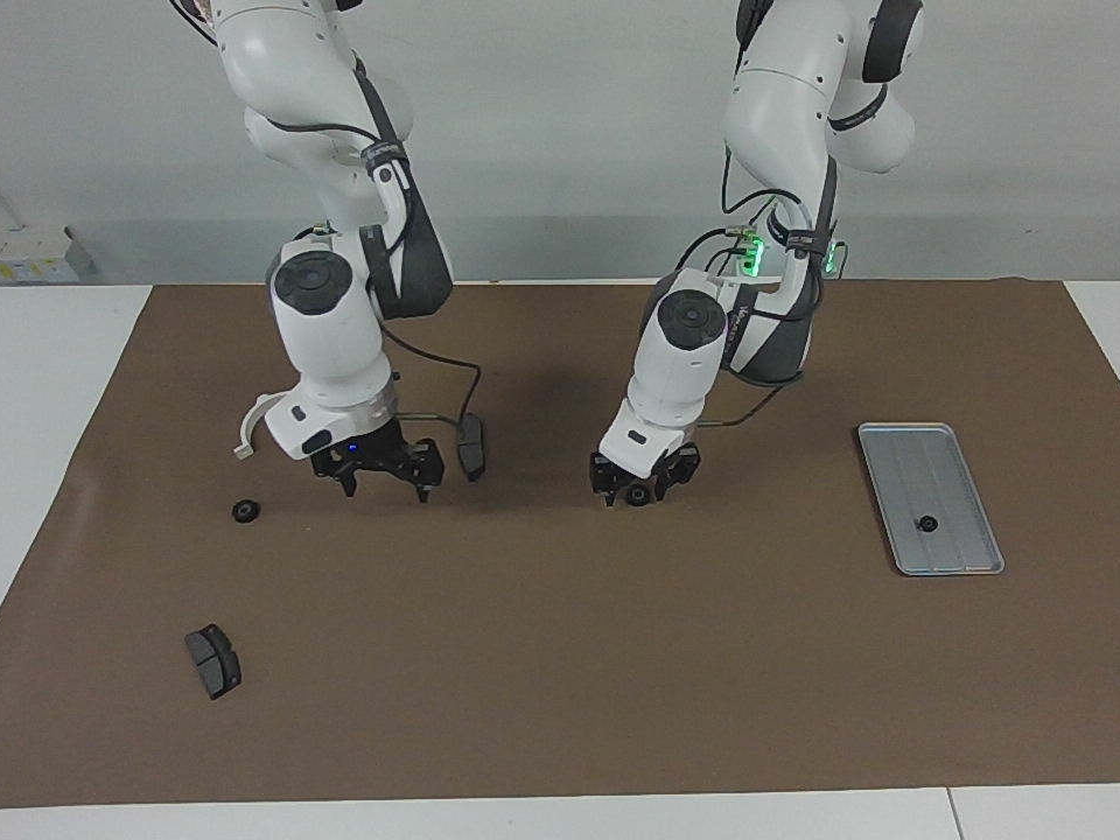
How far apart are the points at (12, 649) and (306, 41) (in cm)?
78.3
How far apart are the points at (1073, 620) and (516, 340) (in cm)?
86.9
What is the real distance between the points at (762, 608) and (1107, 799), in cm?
41.4
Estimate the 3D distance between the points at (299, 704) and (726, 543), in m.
0.559
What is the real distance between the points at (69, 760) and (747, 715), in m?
0.759
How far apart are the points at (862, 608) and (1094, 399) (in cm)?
55.6
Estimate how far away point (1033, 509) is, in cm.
99.8
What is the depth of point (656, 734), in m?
0.817
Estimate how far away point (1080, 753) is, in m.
0.817
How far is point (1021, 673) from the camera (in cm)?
86.7
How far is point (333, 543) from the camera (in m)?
0.949
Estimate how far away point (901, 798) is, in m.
0.781
